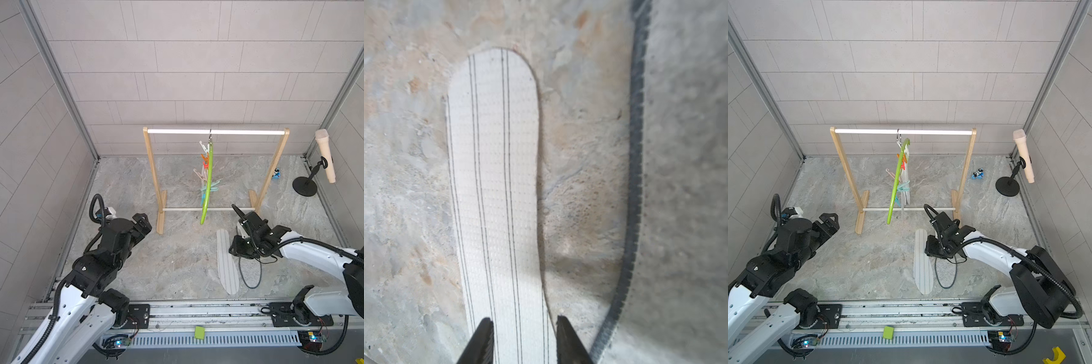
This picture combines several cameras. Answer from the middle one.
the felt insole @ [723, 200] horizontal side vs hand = right
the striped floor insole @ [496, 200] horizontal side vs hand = left
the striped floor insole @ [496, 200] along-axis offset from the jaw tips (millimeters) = 44
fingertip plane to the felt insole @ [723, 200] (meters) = 0.006
